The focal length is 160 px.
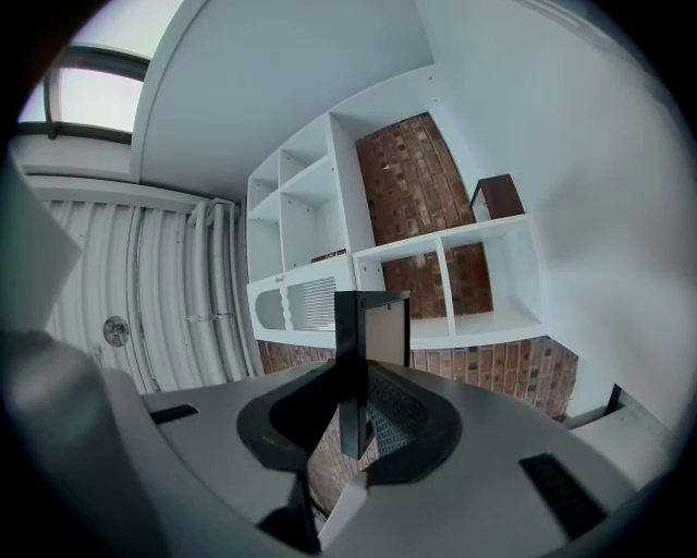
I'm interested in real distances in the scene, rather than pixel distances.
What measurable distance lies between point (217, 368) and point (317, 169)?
146.0cm

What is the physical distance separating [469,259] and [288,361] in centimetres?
130.0

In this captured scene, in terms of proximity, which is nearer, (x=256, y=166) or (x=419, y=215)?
(x=419, y=215)

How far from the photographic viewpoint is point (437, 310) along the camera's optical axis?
64.8cm

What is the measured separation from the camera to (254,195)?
0.855 meters

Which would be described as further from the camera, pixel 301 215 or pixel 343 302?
pixel 301 215

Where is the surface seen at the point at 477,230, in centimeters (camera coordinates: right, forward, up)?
(31.6, 34.2, 12.1)

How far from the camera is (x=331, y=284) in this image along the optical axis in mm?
523

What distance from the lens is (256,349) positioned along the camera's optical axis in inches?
52.49

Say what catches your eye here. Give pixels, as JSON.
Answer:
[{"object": "small dark box", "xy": [498, 197]}]

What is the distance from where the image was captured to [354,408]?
9.6 centimetres

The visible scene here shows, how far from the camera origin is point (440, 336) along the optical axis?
0.385 meters

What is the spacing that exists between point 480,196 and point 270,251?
1.024m

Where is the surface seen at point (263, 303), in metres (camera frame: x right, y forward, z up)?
(-0.425, 0.736, -0.119)

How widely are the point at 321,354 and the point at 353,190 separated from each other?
2.992 feet

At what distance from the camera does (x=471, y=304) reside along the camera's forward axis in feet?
1.897

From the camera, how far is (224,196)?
1288mm

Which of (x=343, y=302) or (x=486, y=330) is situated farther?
(x=486, y=330)
